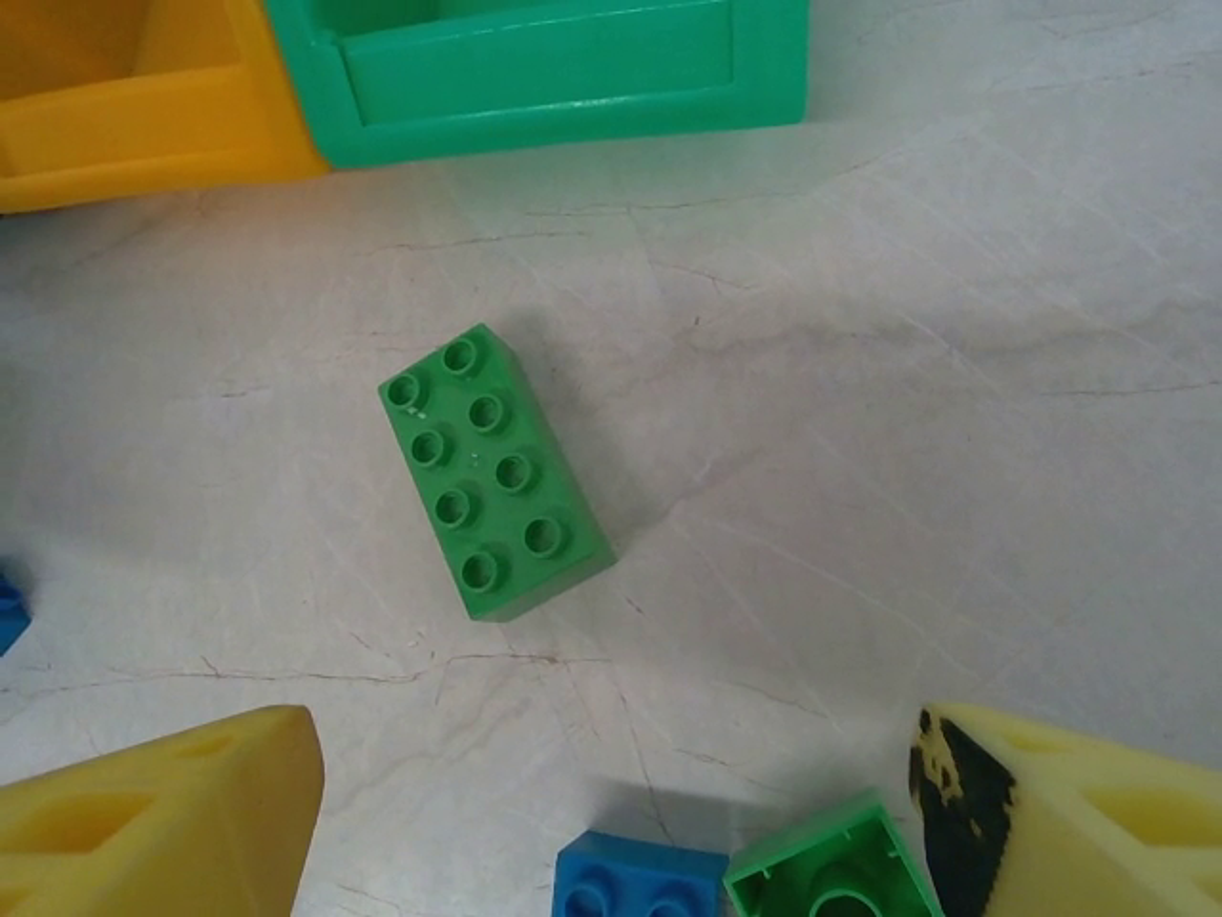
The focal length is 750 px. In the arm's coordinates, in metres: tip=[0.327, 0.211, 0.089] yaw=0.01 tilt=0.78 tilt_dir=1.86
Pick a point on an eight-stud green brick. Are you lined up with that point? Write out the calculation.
Eight-stud green brick: at (499, 472)
Going straight down, the gripper lands at: (705, 716)
Gap right in the image ≈ -0.040 m
Gap up in the image ≈ 0.052 m
Image right, in the arm's axes = (cos(yaw), sin(yaw)) = (cos(0.01), sin(0.01)) = (1.000, 0.010)
Image up, in the arm's axes = (-sin(yaw), cos(yaw)) = (-0.010, 1.000)
Move = gap right × image right + gap up × image up = -0.040 × (1.000, 0.010) + 0.052 × (-0.010, 1.000) = (-0.041, 0.052) m
Target = tip + move = (0.327, 0.211) + (-0.041, 0.052) = (0.286, 0.263) m
Length of the move = √((-0.041)² + 0.052²) = 0.066 m
Lined up (within 0.02 m)? 0.066 ≥ 0.02, so no
